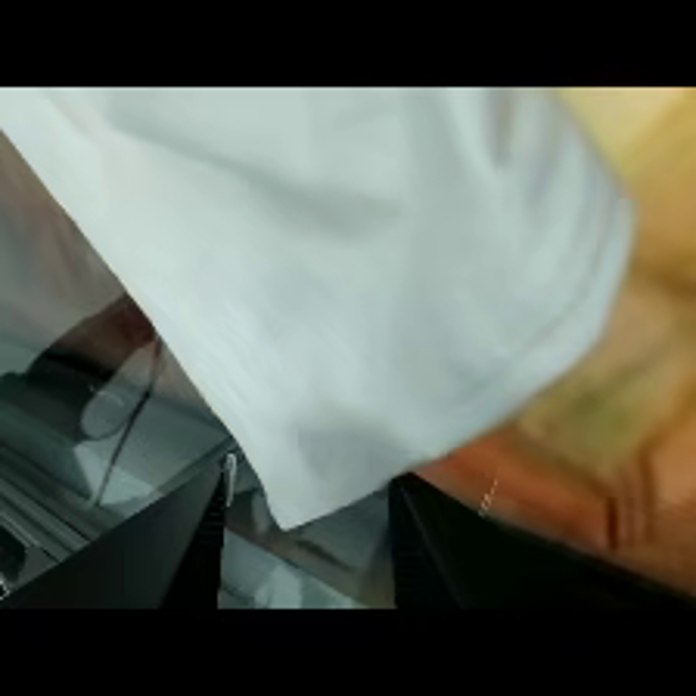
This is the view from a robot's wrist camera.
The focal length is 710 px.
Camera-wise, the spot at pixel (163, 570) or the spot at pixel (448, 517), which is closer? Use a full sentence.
Measured from the camera, the closer of the spot at pixel (163, 570) and the spot at pixel (448, 517) is the spot at pixel (163, 570).

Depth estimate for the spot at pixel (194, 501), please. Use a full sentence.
The spot at pixel (194, 501) appears at a camera distance of 16.5 cm.

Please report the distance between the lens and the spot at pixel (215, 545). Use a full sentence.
The spot at pixel (215, 545) has a depth from the camera of 18.1 cm.

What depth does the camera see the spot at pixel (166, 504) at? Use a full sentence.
The camera depth at the spot at pixel (166, 504) is 16.3 cm.

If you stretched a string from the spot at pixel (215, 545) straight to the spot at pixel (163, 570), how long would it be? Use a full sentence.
The straight-line distance between the spot at pixel (215, 545) and the spot at pixel (163, 570) is 4.6 cm.

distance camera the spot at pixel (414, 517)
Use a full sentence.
The camera depth at the spot at pixel (414, 517) is 16.4 cm.

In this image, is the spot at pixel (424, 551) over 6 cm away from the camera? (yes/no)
Yes.

